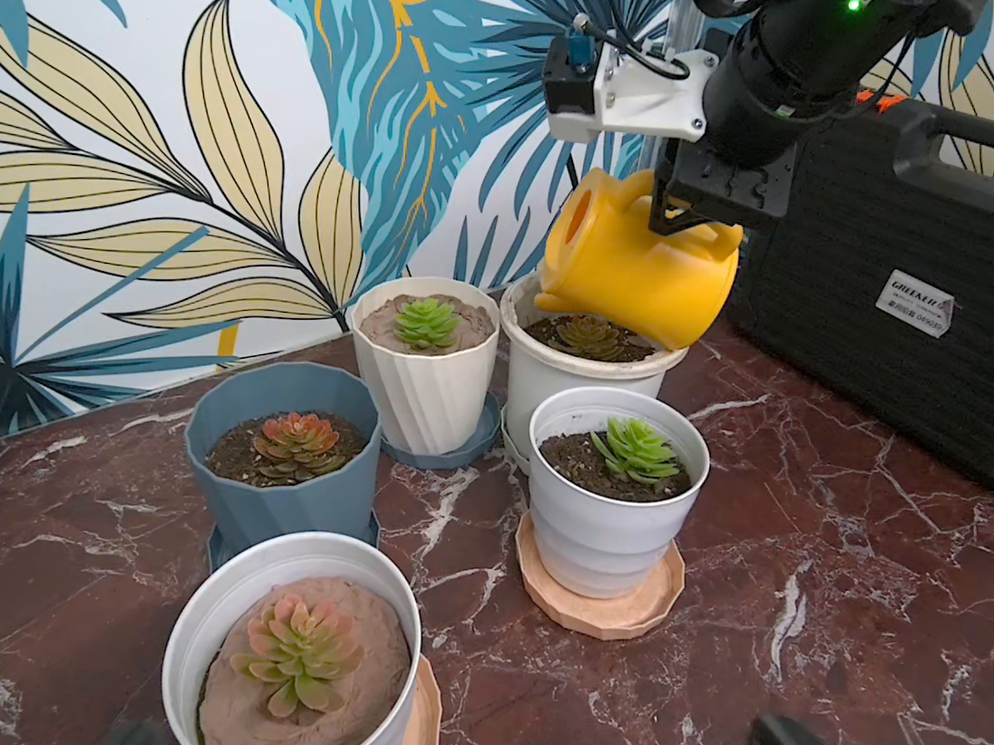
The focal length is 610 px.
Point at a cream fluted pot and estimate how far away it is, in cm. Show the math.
Location: (422, 403)
Edges: (423, 277), (423, 454)
Size in the image = 454 - 277 = 177 px
Physical size: about 16.9 cm
Distance = focal length * physical size / size in the image = 610 * 16.9 / 177 = 58.2 cm
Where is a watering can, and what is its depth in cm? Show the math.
Location: (638, 281)
Edges: (553, 227), (732, 284)
Size in the image = sqrt((732 - 553)^2 + (284 - 227)^2) = 188 px
Physical size: about 13.9 cm
Distance = focal length * physical size / size in the image = 610 * 13.9 / 188 = 45.1 cm
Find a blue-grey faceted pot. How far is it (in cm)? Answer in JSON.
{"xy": [280, 498], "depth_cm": 38.8}
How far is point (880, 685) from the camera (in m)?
0.446
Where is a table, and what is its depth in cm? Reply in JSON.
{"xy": [809, 609], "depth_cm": 49.1}
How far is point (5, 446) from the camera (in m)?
0.580
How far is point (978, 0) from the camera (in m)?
0.240
